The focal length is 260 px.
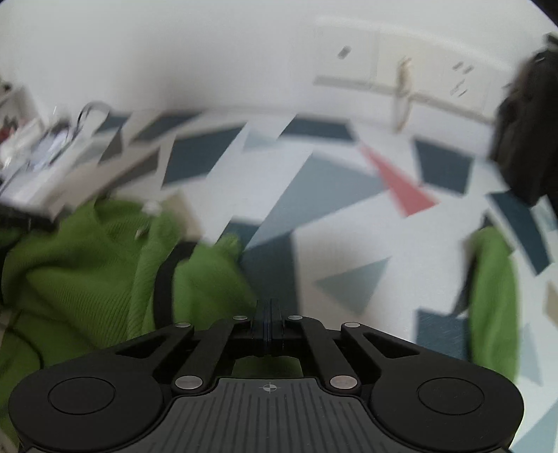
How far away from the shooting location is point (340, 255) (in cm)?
21.4

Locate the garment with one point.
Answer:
(85,272)

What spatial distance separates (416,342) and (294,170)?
21.5 centimetres

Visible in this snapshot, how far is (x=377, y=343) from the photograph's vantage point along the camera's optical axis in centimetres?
7.5

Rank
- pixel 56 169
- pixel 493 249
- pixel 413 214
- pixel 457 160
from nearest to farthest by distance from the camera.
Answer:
pixel 493 249
pixel 413 214
pixel 457 160
pixel 56 169

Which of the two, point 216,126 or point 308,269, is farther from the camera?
point 216,126

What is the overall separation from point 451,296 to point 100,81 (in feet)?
2.400

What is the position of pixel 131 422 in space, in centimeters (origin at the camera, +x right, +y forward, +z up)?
(-2.9, 3.4, -3.8)

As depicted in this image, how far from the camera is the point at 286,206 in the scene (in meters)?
0.255

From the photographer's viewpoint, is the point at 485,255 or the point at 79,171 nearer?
the point at 485,255

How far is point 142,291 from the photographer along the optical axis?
13.8 centimetres

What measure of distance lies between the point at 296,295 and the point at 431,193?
19.6cm

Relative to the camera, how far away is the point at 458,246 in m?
0.213

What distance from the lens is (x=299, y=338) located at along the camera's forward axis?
0.085 metres

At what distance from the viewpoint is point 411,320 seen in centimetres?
17.1

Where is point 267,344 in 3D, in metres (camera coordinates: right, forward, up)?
(-0.004, 0.088, -0.042)

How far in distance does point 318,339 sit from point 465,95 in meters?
0.392

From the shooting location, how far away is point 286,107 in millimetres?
396
